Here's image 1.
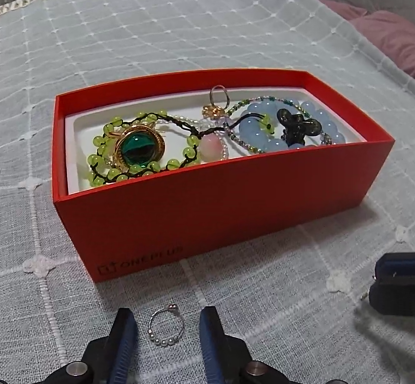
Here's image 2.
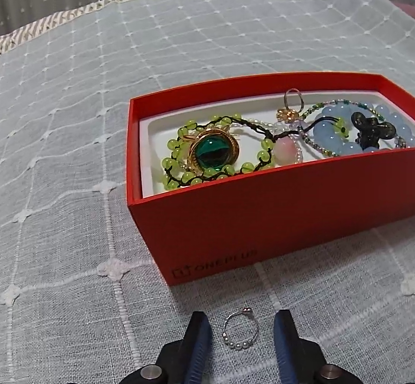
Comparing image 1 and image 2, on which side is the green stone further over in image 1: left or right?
Left.
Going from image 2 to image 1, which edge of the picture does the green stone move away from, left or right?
Right.
